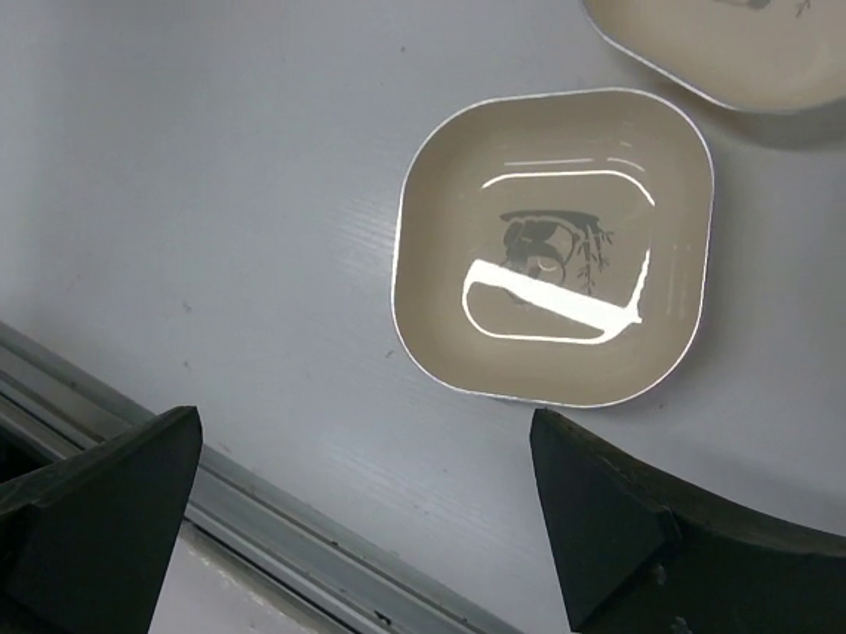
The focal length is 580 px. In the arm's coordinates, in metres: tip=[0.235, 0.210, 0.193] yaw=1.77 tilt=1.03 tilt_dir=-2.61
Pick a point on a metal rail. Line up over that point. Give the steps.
Metal rail: pixel (268, 516)
Where the gripper would land: (535, 408)
Offset right in the image ≈ -0.175 m
Offset up in the image ≈ -0.073 m
Image right, in the arm's axes = (cos(yaw), sin(yaw)) = (cos(1.77), sin(1.77)) = (-0.198, 0.980)
Image up, in the arm's axes = (-sin(yaw), cos(yaw)) = (-0.980, -0.198)
Move = offset right · image right + offset up · image up = -0.175 · (-0.198, 0.980) + (-0.073) · (-0.980, -0.198) = (0.106, -0.157) m
Goal = tip + move = (0.235, 0.210) + (0.106, -0.157) = (0.341, 0.053) m
Length of the move = √(0.106² + (-0.157)²) = 0.189 m
Lined up to begin with (within 0.02 m)? 0.189 ≥ 0.02, so no
